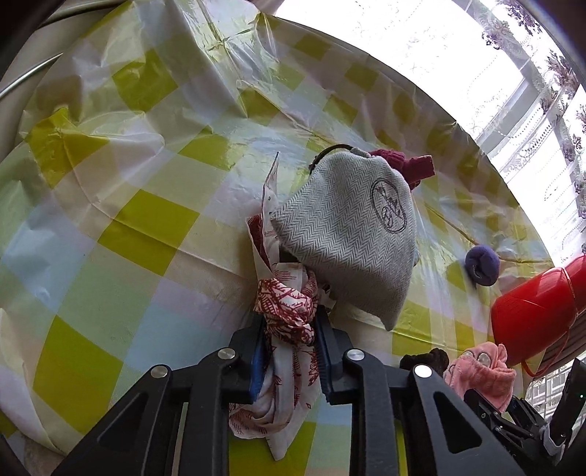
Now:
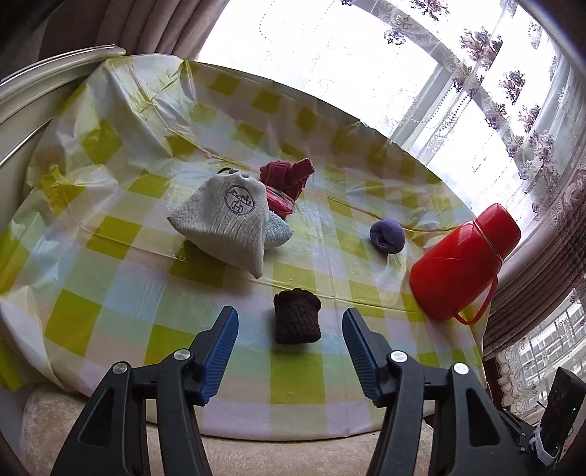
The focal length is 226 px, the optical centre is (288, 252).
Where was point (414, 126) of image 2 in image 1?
[499, 139]
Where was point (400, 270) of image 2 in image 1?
[486, 306]
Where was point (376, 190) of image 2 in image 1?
[466, 205]
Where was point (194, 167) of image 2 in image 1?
[276, 135]
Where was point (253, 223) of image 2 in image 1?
[408, 251]
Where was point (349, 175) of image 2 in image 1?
[441, 181]
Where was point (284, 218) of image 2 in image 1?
hidden
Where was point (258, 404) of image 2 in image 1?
out of view
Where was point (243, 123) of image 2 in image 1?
[335, 96]
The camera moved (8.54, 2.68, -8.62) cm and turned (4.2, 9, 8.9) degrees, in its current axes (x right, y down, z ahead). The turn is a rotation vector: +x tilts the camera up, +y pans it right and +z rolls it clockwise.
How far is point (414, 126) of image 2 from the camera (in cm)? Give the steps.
In image 1: (499, 139)
Lens distortion: too large to triangulate
Depth ≈ 58.3 cm
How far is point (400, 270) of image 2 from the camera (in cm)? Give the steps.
In image 1: (486, 306)
Lens distortion: too large to triangulate
Depth ≈ 39.0 cm
